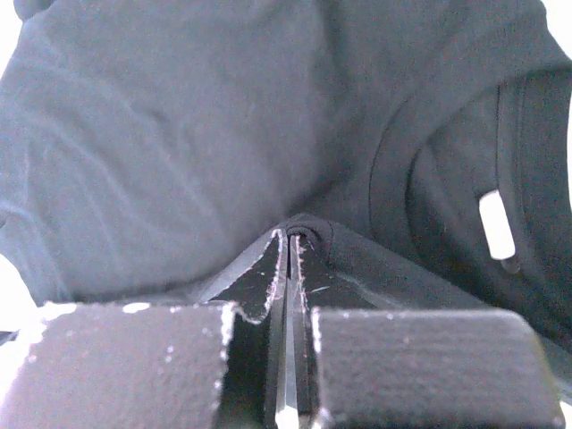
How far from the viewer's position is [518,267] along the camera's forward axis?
179 millimetres

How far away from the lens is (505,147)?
167 millimetres

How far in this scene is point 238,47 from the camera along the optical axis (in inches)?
8.47

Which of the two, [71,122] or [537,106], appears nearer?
[537,106]

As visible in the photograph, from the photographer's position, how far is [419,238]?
0.204 m

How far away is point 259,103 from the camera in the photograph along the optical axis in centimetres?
22.0

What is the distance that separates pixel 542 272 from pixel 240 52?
20.8cm

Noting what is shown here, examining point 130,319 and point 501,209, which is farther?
point 501,209

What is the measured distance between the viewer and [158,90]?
10.08 inches

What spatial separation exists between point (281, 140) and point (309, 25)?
0.219 feet

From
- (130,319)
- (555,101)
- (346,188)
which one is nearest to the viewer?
(130,319)

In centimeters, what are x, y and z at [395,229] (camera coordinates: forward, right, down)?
(20.8, 6.3, 0.7)

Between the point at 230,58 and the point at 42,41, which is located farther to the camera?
the point at 42,41

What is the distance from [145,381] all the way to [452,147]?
0.596ft

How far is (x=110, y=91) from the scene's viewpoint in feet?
0.917

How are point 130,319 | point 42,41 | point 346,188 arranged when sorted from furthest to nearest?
1. point 42,41
2. point 346,188
3. point 130,319

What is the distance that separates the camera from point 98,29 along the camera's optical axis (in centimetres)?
26.9

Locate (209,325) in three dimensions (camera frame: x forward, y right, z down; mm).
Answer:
(36, -8, 11)

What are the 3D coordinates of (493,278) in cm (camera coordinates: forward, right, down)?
(18.6, 10.9, 3.3)

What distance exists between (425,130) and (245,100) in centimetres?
11.2

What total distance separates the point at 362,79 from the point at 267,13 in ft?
0.221

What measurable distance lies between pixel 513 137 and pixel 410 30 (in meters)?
0.073

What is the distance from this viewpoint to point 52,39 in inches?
11.60
